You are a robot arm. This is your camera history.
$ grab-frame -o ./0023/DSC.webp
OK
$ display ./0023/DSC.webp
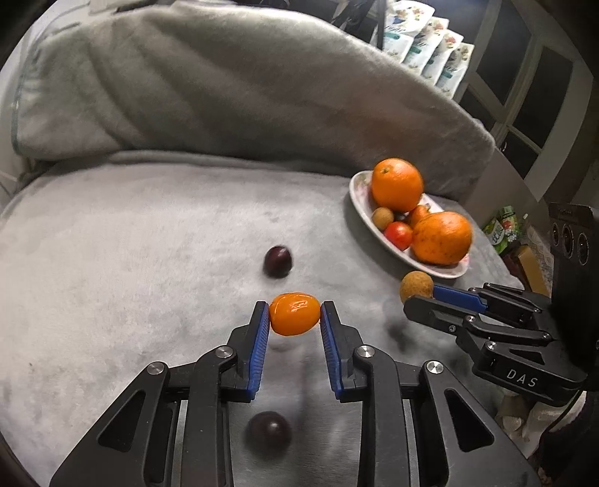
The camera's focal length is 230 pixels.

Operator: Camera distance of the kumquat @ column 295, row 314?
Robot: That's 0.112 m.
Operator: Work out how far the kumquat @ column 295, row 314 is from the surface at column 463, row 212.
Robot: Around 0.490 m, point to point.
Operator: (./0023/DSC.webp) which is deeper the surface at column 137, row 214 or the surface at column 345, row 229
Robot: I think the surface at column 345, row 229.
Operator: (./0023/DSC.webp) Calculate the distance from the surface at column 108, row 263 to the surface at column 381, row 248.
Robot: My estimate is 0.256 m.
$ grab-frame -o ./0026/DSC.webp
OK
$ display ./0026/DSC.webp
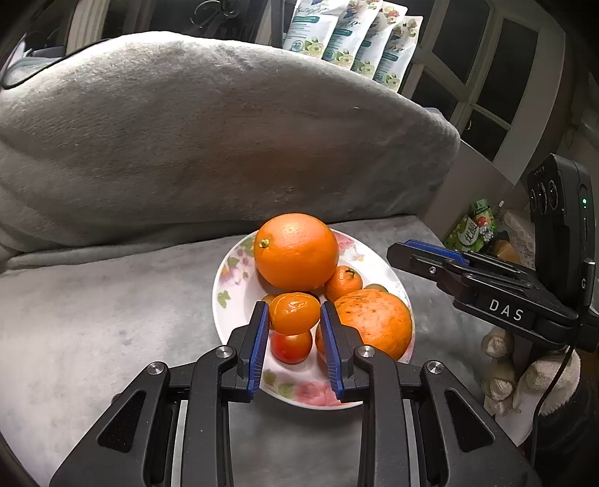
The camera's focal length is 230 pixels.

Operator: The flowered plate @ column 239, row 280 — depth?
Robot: 0.185 m, roughly.
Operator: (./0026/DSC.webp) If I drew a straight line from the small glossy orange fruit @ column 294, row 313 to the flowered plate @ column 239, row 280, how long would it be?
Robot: The distance is about 0.086 m.
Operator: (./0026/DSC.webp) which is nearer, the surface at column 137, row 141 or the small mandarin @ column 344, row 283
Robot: the surface at column 137, row 141
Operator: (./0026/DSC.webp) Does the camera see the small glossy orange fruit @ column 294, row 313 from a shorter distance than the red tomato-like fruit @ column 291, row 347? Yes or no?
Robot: Yes.
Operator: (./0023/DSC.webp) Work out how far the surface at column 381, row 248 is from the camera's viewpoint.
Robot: 0.235 m from the camera.
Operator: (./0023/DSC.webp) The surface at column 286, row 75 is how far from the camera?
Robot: Estimated at 0.186 m.
